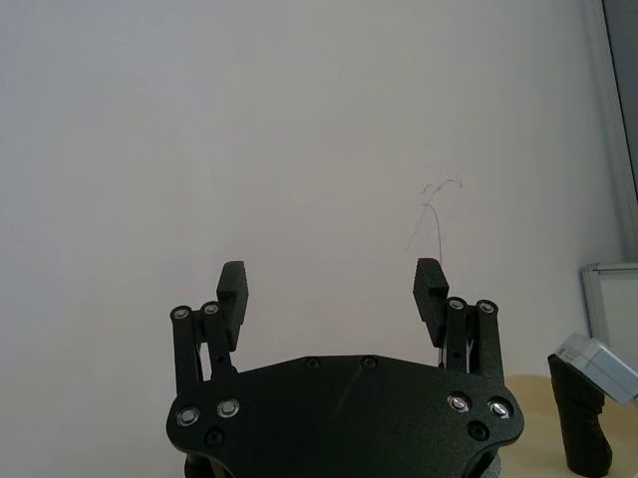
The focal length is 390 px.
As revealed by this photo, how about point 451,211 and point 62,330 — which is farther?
point 451,211

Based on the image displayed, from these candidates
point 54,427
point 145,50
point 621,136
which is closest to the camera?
point 54,427

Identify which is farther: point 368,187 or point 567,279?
point 567,279

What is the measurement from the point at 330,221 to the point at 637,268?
0.73m

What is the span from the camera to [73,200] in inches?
14.07

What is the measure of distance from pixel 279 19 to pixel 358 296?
1.253 ft

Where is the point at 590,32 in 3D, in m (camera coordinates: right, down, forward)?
(0.730, -0.558, 1.041)

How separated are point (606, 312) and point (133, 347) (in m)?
1.00

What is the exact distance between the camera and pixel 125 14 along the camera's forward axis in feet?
1.28

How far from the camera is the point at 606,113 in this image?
1068 millimetres

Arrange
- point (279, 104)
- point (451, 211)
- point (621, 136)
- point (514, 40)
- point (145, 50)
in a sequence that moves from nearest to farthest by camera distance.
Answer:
point (145, 50) < point (279, 104) < point (451, 211) < point (514, 40) < point (621, 136)

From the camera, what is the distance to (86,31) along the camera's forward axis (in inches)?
14.58

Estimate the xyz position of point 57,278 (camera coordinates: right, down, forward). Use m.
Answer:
(-0.233, 0.034, 0.347)

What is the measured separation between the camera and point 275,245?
0.48 m

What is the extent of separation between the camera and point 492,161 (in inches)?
30.25

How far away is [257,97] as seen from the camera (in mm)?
476

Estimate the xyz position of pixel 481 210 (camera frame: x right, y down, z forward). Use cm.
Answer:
(31.0, -5.7, 74.0)

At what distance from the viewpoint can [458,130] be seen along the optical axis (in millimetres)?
709

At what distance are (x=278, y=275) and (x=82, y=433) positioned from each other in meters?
0.25

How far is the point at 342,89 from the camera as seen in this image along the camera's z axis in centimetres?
55.6

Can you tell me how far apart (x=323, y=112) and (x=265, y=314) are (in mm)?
280

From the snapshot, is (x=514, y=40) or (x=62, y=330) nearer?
(x=62, y=330)

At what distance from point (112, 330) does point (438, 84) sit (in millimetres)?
622
